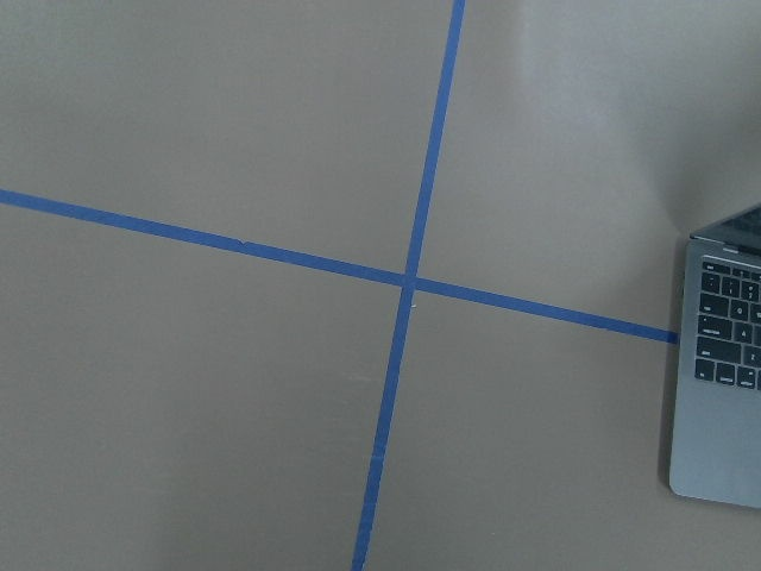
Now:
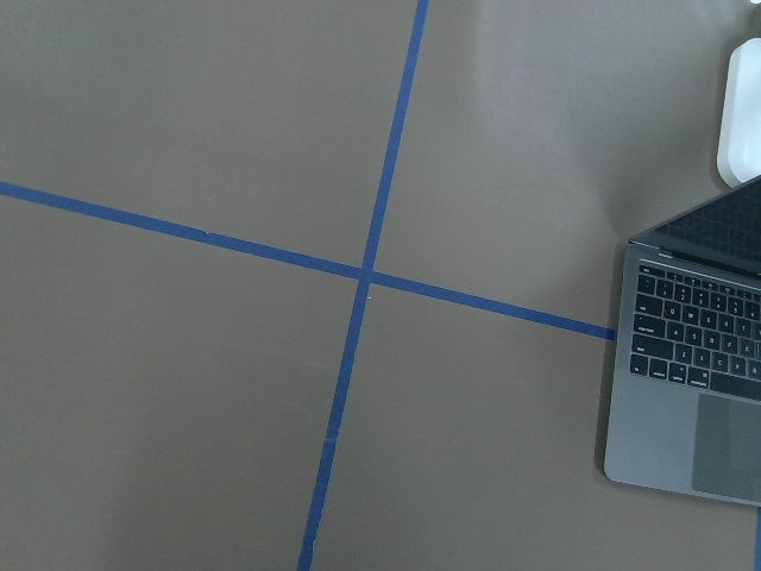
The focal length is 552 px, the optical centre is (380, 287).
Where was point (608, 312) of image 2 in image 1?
[669, 313]
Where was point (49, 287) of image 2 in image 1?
[82, 304]
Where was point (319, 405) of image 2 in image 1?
[364, 420]
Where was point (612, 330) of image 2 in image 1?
[675, 332]
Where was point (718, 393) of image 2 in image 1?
out of view
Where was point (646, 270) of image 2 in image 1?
[710, 267]
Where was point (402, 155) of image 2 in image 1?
[444, 152]
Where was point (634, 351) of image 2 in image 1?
[699, 355]
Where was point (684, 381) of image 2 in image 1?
[753, 386]
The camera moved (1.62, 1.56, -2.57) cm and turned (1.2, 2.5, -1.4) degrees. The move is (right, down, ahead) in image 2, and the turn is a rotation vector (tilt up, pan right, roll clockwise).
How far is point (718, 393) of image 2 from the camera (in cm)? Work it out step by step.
In image 1: out of view, so can't triangulate
Estimated depth ≈ 50.3 cm
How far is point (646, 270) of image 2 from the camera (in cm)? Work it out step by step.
In image 1: (710, 267)
Lens distortion: small
With the camera's turn undone = (710, 267) rotated by (-1.2, -2.5, 1.4) degrees = (678, 286)
Shift in x = 678 - 646 = 32 px
Pixels from centre = 678 - 380 = 298 px
Depth = (focal length * move right - pixels from centre * move ahead) / shift = (552 * 1.62 - 298 * (-2.57)) / 32 = (894.24 - (-765.86)) / 32 = 1660.1 / 32 = 51.9 cm
